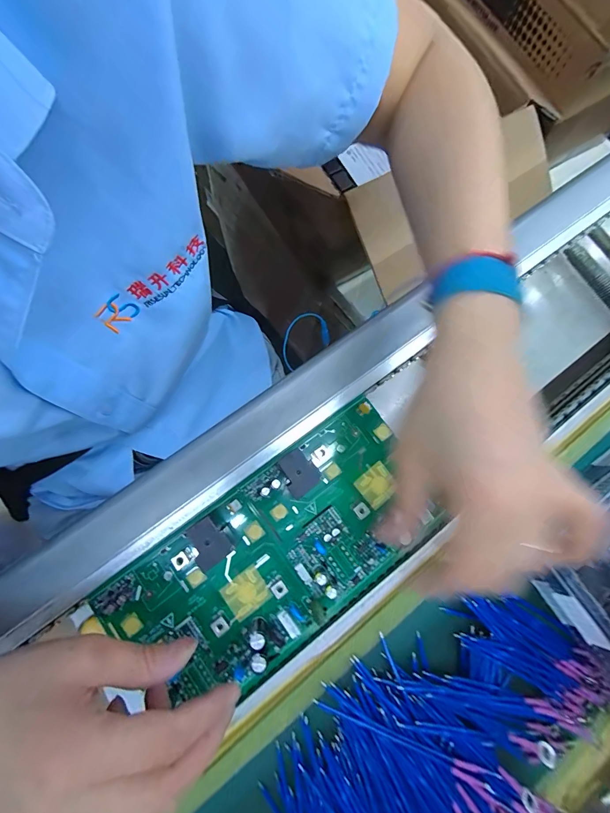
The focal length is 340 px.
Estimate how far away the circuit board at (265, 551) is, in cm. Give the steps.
Edges: (113, 636), (390, 429)
True size ~ 25.8 cm
Apparent size = sqrt((390 - 113)**2 + (636 - 429)**2) = 346 px
Distance = focal length * true size / apparent size = 340 * 25.8 / 346 = 25.4 cm
